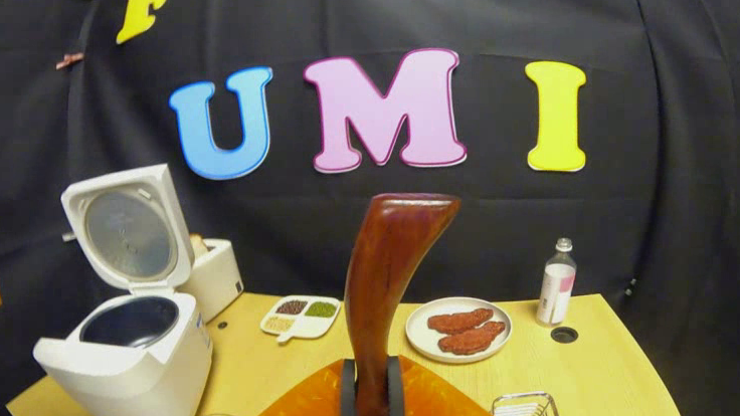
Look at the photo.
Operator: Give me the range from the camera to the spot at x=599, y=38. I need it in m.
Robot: 0.592
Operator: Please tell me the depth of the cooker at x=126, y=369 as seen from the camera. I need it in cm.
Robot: 24.1
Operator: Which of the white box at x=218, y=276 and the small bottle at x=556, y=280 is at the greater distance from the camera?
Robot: white box
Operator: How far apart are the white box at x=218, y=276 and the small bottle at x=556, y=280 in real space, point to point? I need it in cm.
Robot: 72.1
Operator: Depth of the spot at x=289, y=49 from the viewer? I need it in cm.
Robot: 68.5
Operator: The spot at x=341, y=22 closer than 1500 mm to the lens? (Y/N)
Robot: Y
